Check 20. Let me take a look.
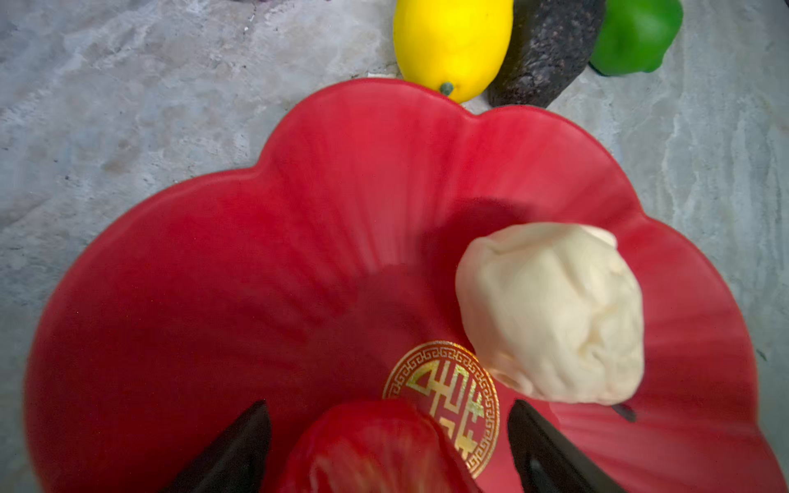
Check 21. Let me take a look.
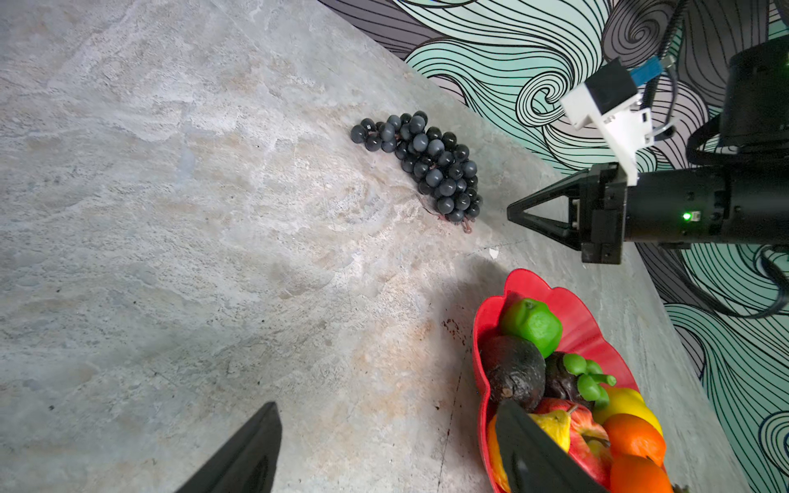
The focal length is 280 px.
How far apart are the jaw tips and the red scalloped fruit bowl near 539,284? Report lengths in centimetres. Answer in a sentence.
Measured from the fingertips, the red scalloped fruit bowl near 539,284 is 26.7cm away.
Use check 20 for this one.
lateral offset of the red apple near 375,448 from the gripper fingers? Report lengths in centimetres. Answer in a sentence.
For the fingers to line up with the red apple near 375,448, the hand should shift 0.3cm left.
